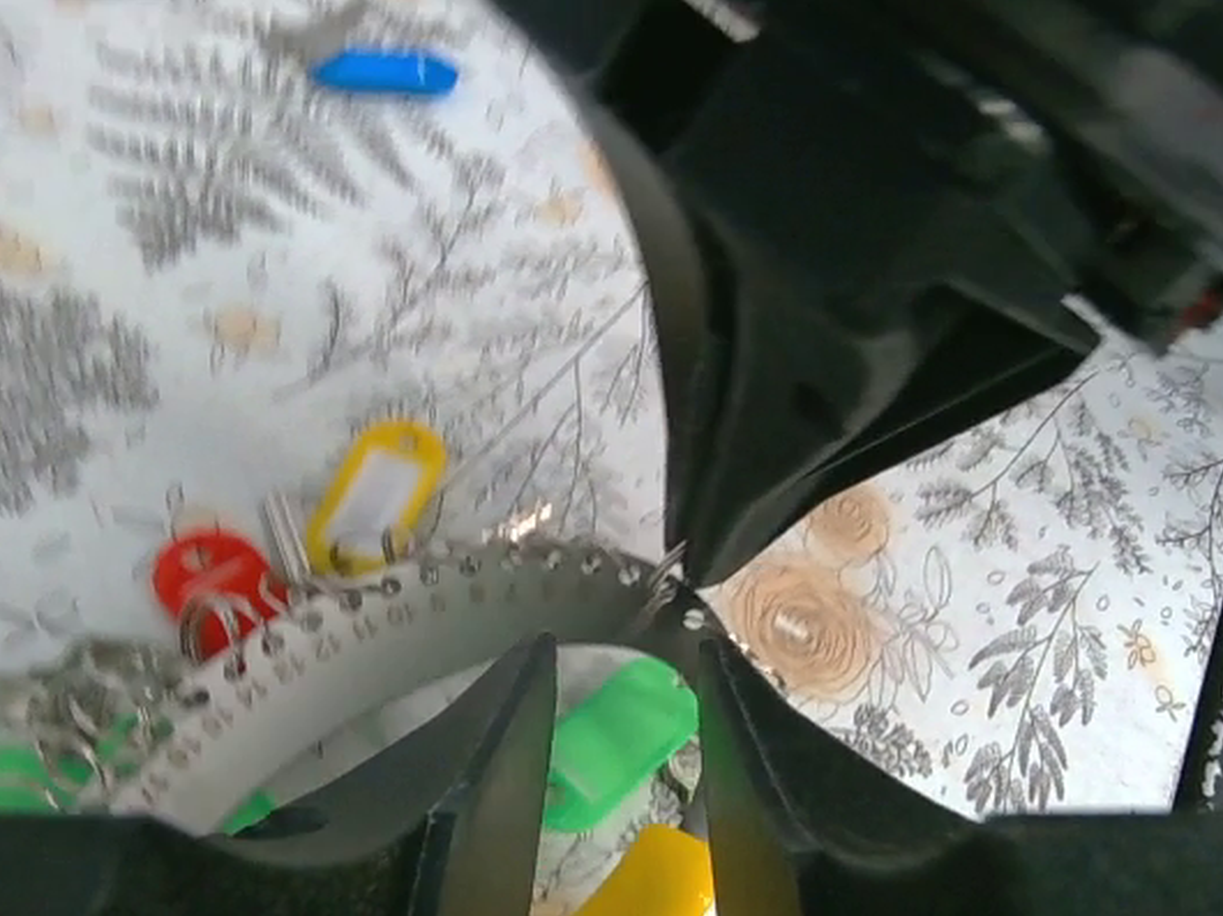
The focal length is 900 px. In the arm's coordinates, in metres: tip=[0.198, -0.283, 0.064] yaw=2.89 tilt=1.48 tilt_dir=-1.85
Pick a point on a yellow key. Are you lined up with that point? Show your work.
Yellow key: pixel (365, 522)
Spot straight below the gripper: (622, 651)
Offset right in the picture ≈ -0.047 m
Offset up in the picture ≈ 0.054 m
Picture right, in the arm's axes = (cos(yaw), sin(yaw)) = (cos(2.89), sin(2.89)) = (-0.969, 0.249)
Picture up, in the arm's axes = (-sin(yaw), cos(yaw)) = (-0.249, -0.969)
Move = offset right * picture right + offset up * picture up = -0.047 * (-0.969, 0.249) + 0.054 * (-0.249, -0.969) = (0.032, -0.064) m
Target = tip + move = (0.198, -0.283) + (0.032, -0.064) = (0.230, -0.347) m
Distance to move = sqrt(0.032^2 + (-0.064)^2) = 0.072 m
Lined up (within 0.02 m)? 0.072 >= 0.02, so no
